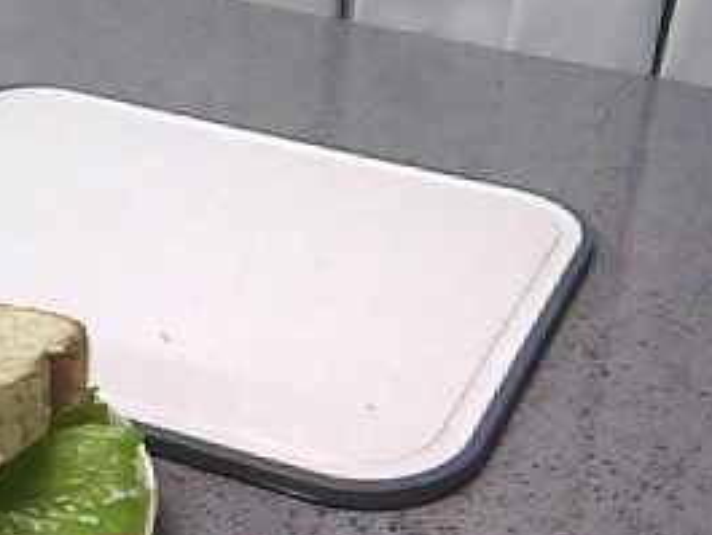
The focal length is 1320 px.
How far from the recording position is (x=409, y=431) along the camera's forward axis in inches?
17.14

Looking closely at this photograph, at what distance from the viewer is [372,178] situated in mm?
614

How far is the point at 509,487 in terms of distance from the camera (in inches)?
16.69

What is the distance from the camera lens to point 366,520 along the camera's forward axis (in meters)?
0.404

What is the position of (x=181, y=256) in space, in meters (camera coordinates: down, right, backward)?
(-0.004, -0.070, -0.534)

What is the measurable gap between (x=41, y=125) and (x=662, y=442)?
340 mm

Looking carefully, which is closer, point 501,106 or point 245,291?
point 245,291

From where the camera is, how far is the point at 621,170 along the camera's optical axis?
2.156 feet

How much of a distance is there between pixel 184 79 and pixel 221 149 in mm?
106

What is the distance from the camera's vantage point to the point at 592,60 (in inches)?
31.55

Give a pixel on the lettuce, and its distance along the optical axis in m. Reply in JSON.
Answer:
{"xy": [30, 504], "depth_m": 0.336}

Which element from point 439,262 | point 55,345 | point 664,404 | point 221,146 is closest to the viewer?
point 55,345

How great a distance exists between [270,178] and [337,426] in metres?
0.196

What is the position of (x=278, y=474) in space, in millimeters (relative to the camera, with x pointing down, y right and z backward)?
(64, -24, -409)

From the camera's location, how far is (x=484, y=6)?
81.7 cm

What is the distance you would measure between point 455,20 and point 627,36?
106 mm

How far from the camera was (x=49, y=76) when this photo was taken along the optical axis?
70.8cm

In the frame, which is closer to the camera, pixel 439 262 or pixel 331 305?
pixel 331 305
